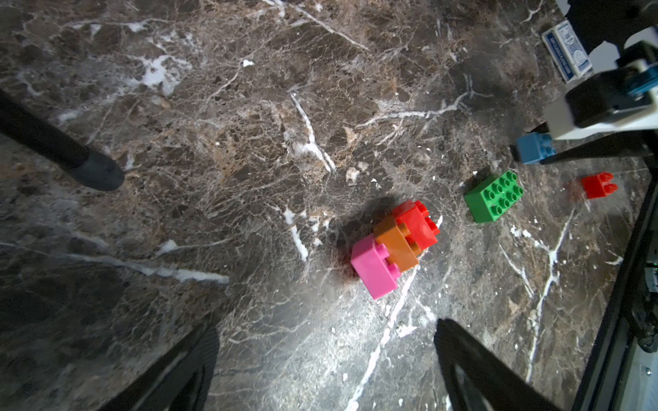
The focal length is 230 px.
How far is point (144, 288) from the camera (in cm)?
13.6
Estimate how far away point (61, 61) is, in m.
0.142
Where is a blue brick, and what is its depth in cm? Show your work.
Location: (535, 149)
Opposite edges: (529, 133), (540, 160)
Span in pixels = sqrt((540 - 529)^2 + (160 - 133)^2) = 29 px
Physical span: about 3.3 cm
Depth = focal length * physical span / span in pixels = 230 * 3.3 / 29 = 26.2 cm
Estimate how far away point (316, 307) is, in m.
0.171
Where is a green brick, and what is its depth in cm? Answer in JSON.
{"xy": [494, 196], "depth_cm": 23.6}
